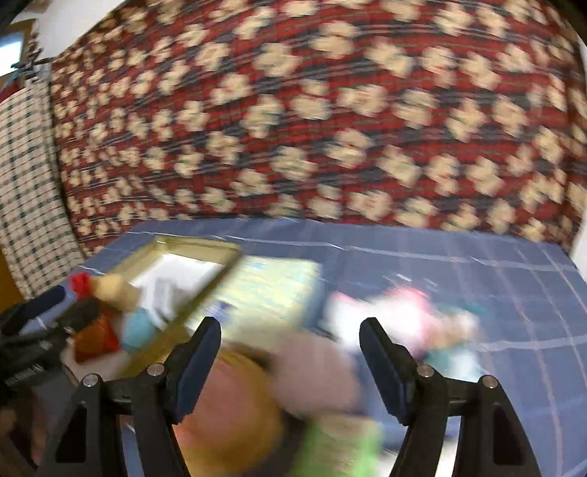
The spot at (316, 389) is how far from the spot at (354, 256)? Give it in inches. approx. 10.1 in
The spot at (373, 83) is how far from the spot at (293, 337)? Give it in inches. approx. 15.9 in
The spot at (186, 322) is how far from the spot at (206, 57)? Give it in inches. approx. 19.0 in
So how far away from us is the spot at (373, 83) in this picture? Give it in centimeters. approx. 34.0 cm
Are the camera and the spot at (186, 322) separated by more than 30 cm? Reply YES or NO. NO
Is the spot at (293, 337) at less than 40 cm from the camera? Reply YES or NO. YES
